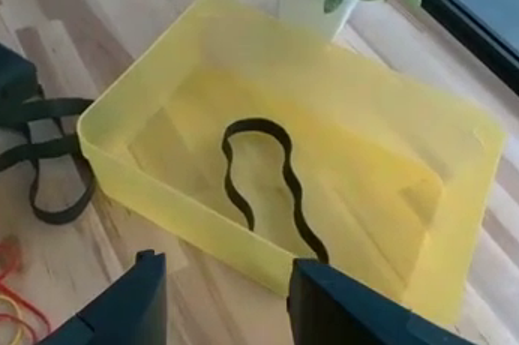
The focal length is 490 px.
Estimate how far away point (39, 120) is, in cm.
40.2
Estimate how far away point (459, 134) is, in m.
0.386
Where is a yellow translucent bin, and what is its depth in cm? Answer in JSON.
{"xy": [396, 153], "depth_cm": 41.6}
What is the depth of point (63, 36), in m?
0.461
